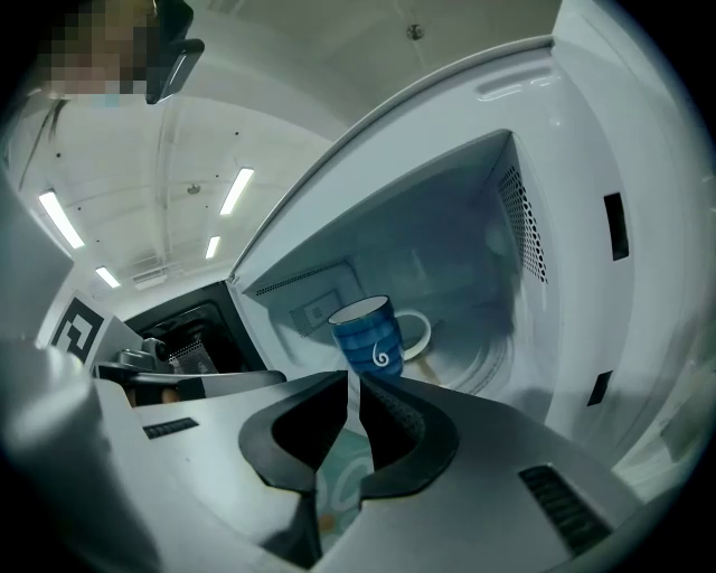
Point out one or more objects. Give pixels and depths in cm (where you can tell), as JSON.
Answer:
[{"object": "cup", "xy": [374, 336], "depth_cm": 15.9}, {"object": "microwave", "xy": [561, 224]}]

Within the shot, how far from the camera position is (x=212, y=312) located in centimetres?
18.3

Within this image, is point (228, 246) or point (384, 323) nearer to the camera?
point (384, 323)

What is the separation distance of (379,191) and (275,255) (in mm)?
96

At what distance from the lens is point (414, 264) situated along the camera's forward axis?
1.071 feet

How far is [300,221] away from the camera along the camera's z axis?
0.323ft

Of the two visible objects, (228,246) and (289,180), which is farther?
(228,246)

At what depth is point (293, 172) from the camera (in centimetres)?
320.3

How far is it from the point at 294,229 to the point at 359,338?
0.370 ft

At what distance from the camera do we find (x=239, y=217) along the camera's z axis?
3.65 m

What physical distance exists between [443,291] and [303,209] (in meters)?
0.30

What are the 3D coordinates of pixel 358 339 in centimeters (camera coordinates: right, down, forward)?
(0.2, 5.1, 16.1)

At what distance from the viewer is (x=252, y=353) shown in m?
0.21

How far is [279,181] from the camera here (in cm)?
324.7

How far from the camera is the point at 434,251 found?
11.58 inches

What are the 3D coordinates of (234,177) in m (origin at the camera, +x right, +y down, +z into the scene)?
(-2.336, -2.104, 2.481)

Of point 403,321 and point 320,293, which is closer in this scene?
point 403,321

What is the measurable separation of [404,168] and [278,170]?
13.353ft
